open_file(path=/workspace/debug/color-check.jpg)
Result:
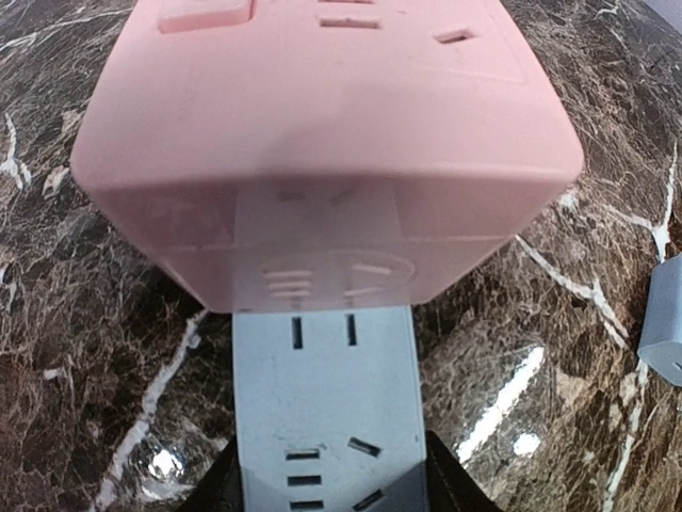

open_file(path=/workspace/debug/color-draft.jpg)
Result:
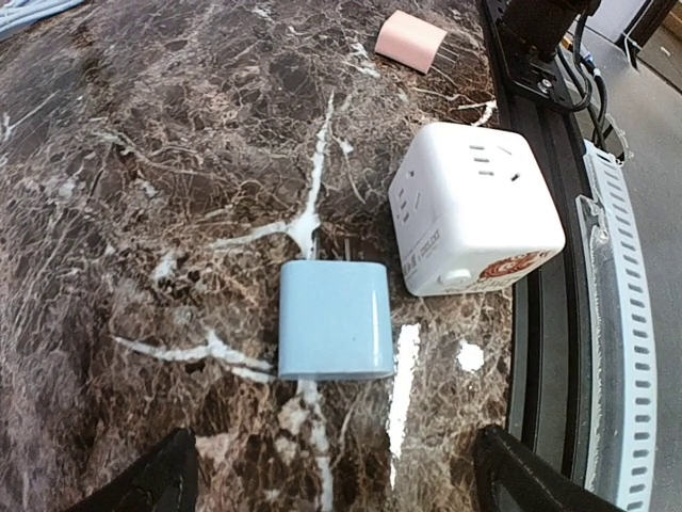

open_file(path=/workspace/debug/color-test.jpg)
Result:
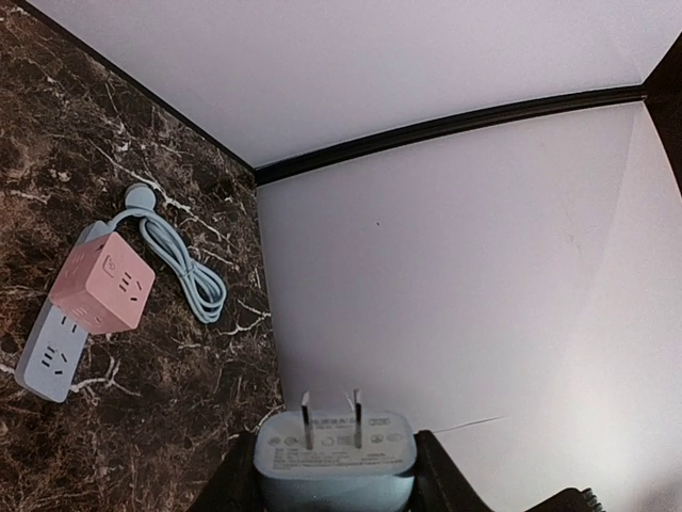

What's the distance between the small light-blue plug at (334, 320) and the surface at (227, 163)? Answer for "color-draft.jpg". About 104 millimeters
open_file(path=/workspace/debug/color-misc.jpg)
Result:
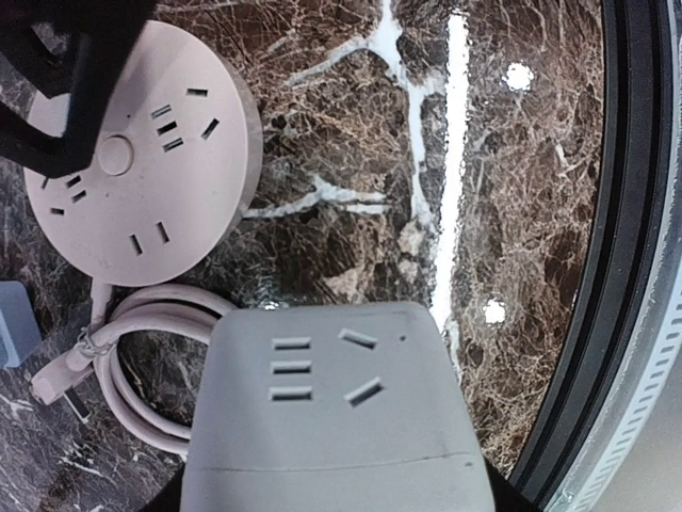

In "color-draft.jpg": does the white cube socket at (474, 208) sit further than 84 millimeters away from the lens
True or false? True
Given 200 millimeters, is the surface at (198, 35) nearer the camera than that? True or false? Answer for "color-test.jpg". False
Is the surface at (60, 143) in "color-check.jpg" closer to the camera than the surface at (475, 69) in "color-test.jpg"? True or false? True
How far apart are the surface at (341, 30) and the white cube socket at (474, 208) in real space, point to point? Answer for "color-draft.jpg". About 212 millimeters
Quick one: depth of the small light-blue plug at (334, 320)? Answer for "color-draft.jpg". About 128 millimeters
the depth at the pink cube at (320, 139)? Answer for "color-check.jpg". About 31 millimeters
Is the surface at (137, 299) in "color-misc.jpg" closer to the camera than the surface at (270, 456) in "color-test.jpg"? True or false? False
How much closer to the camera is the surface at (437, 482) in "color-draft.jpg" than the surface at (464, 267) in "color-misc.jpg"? 27 millimeters
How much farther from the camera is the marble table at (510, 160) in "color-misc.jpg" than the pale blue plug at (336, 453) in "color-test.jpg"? 60 millimeters
